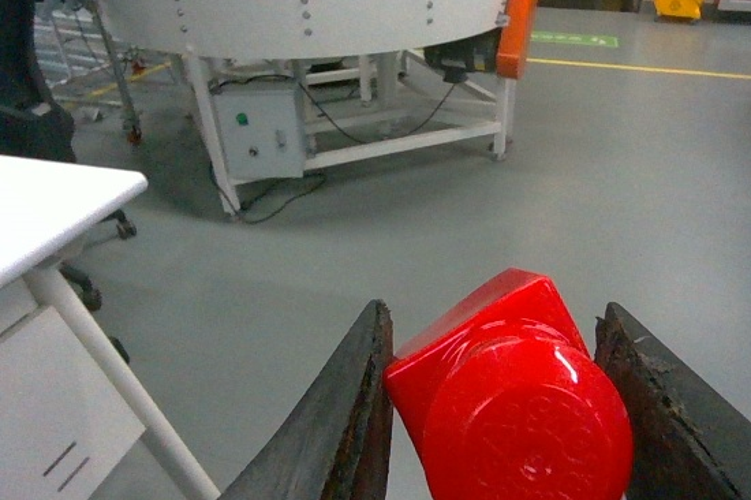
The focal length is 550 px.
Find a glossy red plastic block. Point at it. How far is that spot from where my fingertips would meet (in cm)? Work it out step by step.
Where the fingertips would meet: pixel (493, 333), depth ≈ 10.1 cm
Glossy red plastic block: pixel (516, 424), depth ≈ 6.6 cm
Ahead = object depth - fingertip depth = 6.6 - 10.1 = -3.5 cm
Right of the fingertips ≈ 0.0 cm
Down from the fingertips ≈ 0.3 cm
Straight-line distance = √(ahead² + right² + down²) = √((-3.5)² + 0.0² + 0.3²) = 3.5 cm
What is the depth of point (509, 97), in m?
2.53
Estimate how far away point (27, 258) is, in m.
0.57
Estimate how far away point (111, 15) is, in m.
1.75
